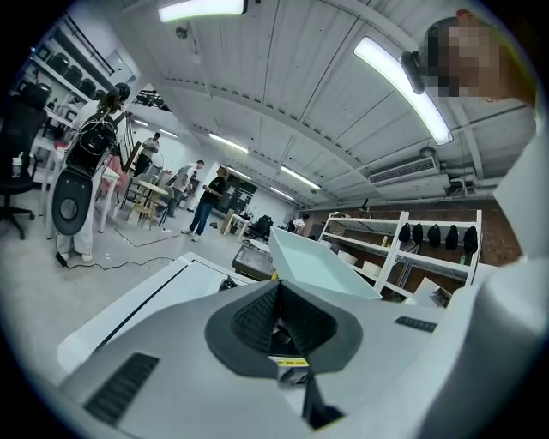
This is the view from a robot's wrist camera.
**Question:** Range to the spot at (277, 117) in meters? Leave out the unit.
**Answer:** 1.94

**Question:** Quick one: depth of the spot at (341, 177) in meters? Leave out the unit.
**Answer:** 3.10

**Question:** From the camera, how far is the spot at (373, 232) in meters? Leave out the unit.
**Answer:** 2.46

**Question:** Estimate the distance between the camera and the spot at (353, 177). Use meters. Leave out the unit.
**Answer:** 2.79

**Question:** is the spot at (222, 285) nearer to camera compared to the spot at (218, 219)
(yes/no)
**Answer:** yes

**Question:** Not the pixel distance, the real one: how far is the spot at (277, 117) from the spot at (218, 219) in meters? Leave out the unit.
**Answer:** 4.51

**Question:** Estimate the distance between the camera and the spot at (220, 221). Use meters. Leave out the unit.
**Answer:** 5.01

